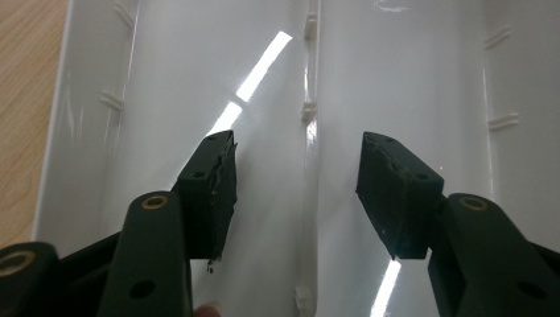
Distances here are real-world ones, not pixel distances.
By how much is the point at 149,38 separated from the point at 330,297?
0.136m

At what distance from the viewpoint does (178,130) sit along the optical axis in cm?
12.3

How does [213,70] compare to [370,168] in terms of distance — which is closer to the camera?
[370,168]

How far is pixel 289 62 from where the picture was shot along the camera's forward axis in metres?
0.129

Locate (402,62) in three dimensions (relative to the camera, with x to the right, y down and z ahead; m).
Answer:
(0.056, -0.044, 0.131)

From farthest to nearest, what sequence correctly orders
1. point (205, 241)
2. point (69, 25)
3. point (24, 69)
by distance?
point (24, 69), point (69, 25), point (205, 241)

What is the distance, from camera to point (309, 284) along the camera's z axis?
4.57 inches

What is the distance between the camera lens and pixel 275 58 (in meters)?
0.129

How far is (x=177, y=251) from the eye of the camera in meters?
0.056

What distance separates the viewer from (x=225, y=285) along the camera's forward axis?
0.115 m

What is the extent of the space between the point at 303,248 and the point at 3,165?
128 mm

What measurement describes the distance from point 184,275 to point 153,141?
0.084 m

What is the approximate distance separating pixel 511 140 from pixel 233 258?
0.126 meters

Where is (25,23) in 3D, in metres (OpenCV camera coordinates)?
(-0.113, -0.061, 0.127)

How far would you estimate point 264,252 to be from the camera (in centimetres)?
11.7

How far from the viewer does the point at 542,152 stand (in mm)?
108

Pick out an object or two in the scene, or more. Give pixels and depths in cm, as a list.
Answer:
- glossy tray (164, 68): 12.6 cm

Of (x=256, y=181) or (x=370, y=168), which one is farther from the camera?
(x=256, y=181)
